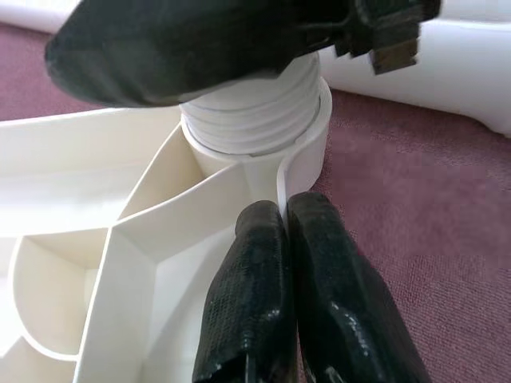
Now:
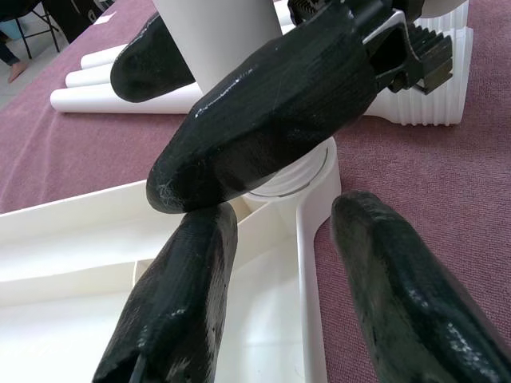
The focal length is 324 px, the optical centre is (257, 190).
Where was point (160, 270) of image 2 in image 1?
on the gripper
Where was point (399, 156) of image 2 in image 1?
[420, 154]
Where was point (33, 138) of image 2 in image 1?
out of view
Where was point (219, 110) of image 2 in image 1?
moved
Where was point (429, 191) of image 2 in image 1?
[454, 202]
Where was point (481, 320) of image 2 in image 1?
on the gripper
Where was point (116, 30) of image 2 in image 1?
out of view
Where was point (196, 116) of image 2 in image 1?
moved
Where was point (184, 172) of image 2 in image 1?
moved
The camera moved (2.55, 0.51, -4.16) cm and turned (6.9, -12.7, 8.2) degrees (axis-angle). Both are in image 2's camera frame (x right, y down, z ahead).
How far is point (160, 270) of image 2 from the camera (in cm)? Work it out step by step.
Same point in image 1: it moves with the camera, so can't triangulate
Estimated depth ≈ 6.4 cm
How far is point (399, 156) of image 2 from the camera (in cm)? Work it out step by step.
Same point in image 1: (420, 154)
Lens distortion: small
Without the rotation = (420, 154) rotated by (-6.9, 12.7, -8.2) degrees = (515, 159)
Shift in x = 515 - 399 = 116 px
Pixels from centre = 515 - 257 = 258 px
Depth = (focal length × move right - pixels from centre × move ahead) / shift = (324 × 2.55 - 258 × (-4.16)) / 116 = (826.2 - (-1073.28)) / 116 = 1899.48 / 116 = 16.4 cm
